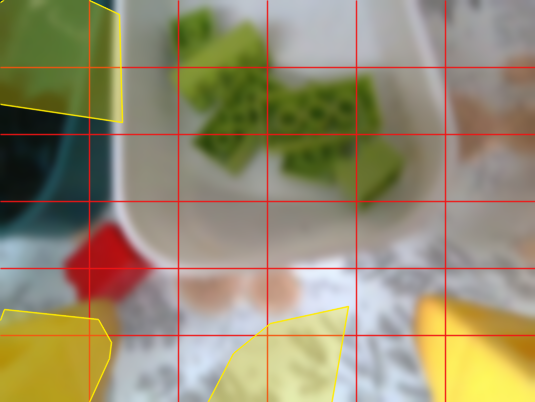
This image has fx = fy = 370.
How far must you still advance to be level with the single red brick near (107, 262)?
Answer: Looks like 10.3 centimetres.
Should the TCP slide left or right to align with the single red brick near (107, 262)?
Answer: Easy: left.
